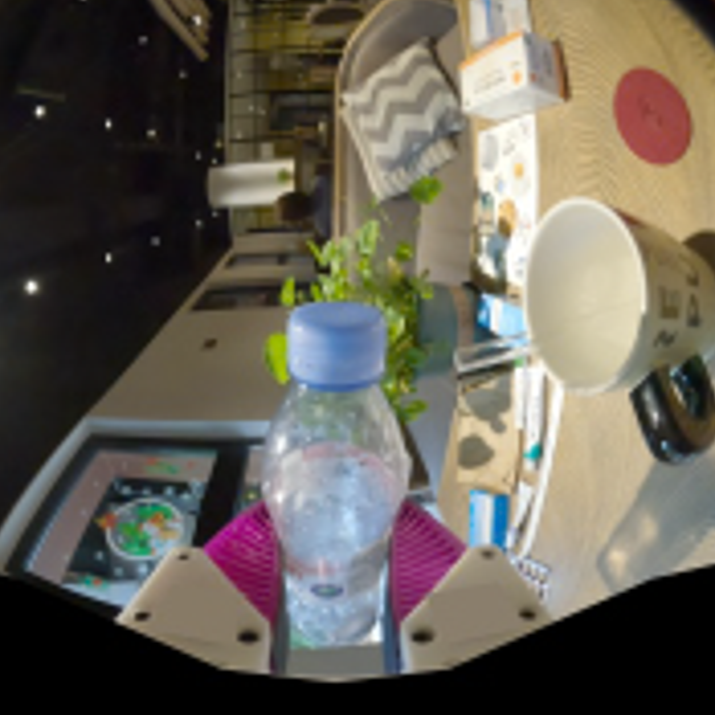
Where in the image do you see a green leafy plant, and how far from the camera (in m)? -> (x=377, y=279), 0.45m
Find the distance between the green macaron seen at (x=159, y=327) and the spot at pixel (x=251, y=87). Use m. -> not in this picture
